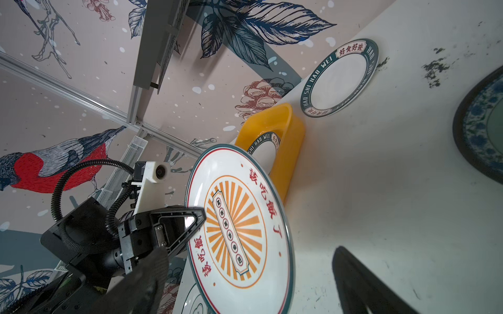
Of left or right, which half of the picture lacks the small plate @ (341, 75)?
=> left
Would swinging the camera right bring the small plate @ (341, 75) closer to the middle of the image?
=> yes
